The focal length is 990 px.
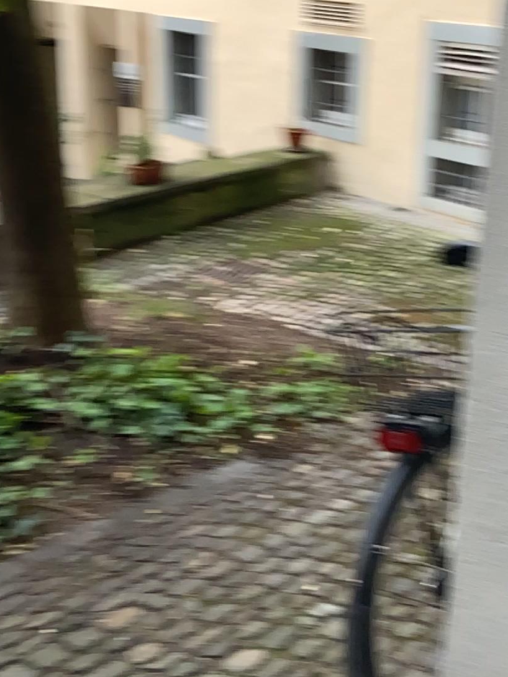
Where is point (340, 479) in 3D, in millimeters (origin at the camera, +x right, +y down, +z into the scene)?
(313, 505, 3615)

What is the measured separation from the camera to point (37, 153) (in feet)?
14.6

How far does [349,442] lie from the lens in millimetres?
3965

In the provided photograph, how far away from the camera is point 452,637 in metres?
1.75

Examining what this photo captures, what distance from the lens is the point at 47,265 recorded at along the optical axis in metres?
4.61

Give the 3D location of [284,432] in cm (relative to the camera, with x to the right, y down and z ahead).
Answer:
(12, 37, 400)

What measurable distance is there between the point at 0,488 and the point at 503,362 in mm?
2383

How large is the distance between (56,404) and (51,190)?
1063mm

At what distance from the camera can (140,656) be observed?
2.56 meters

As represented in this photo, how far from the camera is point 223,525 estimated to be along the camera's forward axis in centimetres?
326

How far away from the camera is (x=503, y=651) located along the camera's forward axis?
1.63 m

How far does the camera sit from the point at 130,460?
12.2 feet

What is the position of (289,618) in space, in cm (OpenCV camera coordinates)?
(10, 74, 268)

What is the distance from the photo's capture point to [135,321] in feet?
16.1
